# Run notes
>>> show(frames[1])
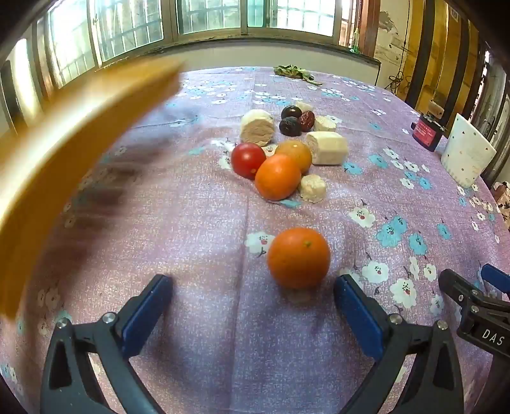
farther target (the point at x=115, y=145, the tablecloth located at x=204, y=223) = The point at x=115, y=145
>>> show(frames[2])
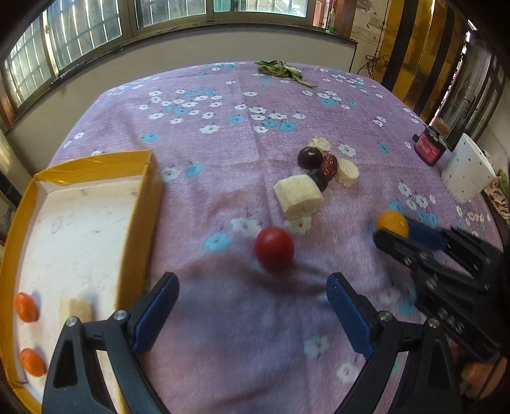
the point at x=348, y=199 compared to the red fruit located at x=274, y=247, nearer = The red fruit located at x=274, y=247
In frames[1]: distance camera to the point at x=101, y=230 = 132mm
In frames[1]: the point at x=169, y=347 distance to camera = 87mm
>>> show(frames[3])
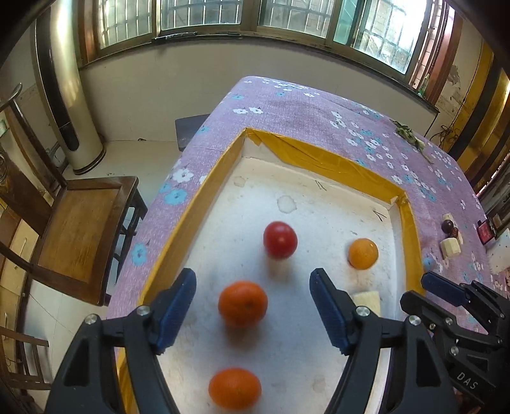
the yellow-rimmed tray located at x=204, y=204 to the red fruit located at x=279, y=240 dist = 71mm
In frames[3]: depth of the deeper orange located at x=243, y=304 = 120mm
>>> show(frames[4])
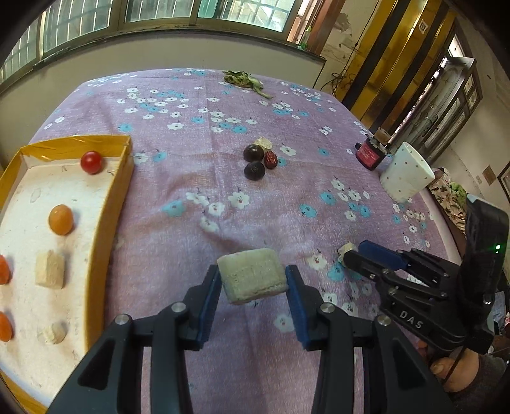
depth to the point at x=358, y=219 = 263mm
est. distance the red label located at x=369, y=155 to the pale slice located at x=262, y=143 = 242mm
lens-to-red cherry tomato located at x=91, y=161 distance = 169mm
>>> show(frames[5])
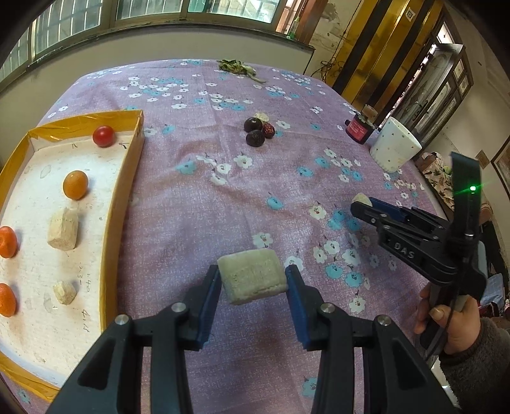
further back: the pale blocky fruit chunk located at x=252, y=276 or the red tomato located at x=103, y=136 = The red tomato
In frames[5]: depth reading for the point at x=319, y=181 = 262mm
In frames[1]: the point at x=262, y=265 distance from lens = 119mm
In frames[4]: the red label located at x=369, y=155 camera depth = 339mm
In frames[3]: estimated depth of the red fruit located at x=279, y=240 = 155mm
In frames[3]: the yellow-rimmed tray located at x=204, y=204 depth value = 166mm
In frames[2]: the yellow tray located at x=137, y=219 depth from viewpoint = 132mm
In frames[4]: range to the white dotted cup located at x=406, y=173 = 277mm
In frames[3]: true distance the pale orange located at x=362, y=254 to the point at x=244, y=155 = 178mm
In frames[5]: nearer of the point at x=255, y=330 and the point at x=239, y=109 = The point at x=255, y=330
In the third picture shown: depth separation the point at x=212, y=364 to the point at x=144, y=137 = 1274mm
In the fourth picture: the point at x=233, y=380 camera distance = 122mm
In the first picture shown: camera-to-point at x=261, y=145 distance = 190mm
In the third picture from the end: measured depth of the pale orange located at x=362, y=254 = 160mm
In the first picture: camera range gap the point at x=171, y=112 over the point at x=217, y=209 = 117mm
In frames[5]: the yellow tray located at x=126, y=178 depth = 159mm
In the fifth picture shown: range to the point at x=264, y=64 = 1022mm
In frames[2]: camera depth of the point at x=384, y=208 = 185mm
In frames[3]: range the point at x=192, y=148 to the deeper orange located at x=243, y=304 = 215mm
